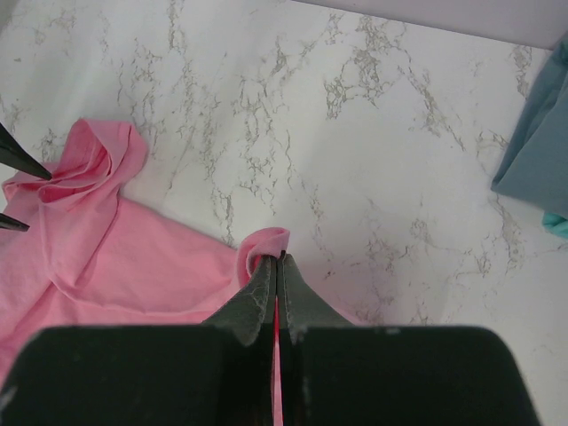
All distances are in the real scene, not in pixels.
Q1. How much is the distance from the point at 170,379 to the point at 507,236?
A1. 37.7 cm.

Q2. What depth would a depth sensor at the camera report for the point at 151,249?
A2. 38.7 cm.

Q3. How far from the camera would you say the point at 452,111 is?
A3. 36.5 cm.

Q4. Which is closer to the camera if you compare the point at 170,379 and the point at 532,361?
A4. The point at 170,379.

